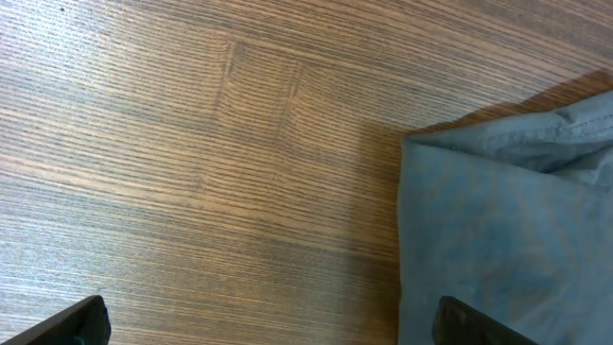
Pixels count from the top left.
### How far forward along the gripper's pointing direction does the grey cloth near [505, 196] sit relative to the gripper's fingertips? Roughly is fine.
0.13 m along the approach axis.

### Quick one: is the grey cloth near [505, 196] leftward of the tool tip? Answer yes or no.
no

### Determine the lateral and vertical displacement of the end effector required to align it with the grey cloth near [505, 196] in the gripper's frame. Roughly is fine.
It's 0.15 m to the right and 0.03 m down.

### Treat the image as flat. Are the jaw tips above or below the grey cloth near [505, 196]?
The jaw tips appear below the grey cloth near [505, 196] in the image.

